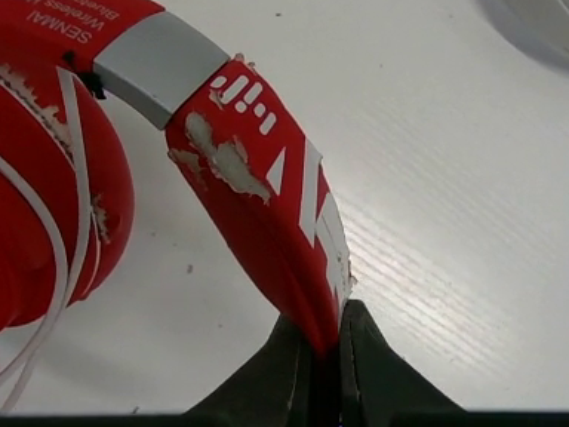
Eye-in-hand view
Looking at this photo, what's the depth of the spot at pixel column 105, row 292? About 12.9 inches from the camera.
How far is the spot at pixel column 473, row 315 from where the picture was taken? 13.1 inches.
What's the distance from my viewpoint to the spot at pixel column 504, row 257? It's roughly 13.2 inches from the lens.
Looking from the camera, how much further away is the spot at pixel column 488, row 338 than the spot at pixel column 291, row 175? Approximately 9.0 inches.
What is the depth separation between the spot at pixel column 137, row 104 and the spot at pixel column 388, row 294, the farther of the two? By about 9.3 inches.
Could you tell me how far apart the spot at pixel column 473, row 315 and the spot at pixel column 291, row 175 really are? I'd say 10.3 inches.
